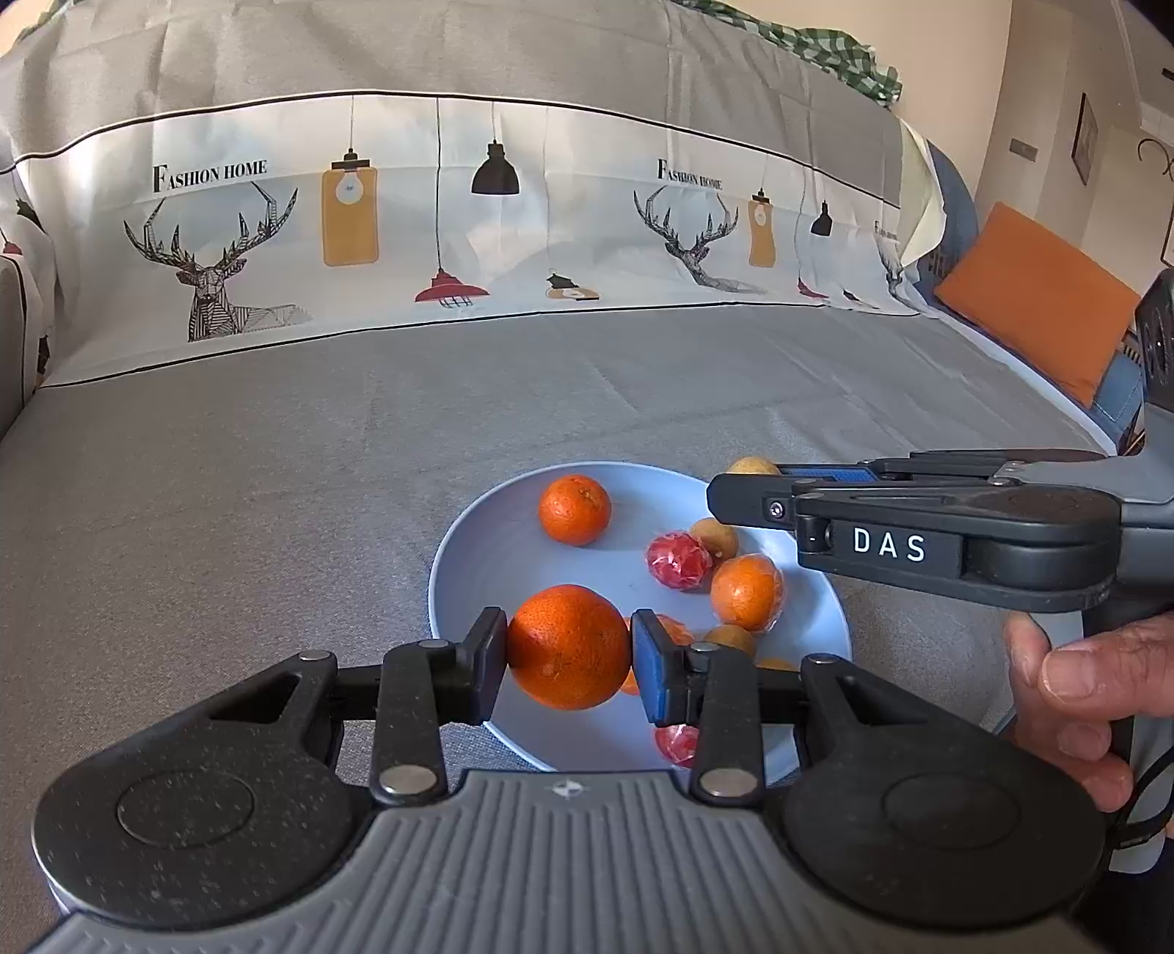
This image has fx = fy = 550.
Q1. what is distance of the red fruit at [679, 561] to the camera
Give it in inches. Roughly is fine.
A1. 10 inches.

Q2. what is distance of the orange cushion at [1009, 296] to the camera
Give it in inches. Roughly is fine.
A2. 39 inches.

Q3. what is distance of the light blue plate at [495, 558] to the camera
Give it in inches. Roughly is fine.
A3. 10 inches.

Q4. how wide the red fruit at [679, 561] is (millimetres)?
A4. 31 millimetres.

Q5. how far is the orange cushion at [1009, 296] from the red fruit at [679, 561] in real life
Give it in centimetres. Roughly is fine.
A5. 138 centimetres.

